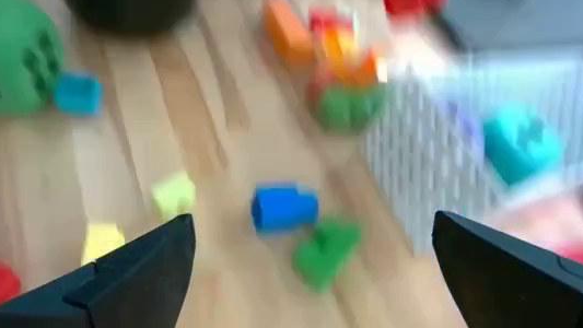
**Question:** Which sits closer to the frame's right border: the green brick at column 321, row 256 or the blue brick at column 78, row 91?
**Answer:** The green brick

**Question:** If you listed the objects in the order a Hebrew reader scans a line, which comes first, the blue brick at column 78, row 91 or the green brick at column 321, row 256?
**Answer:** The green brick

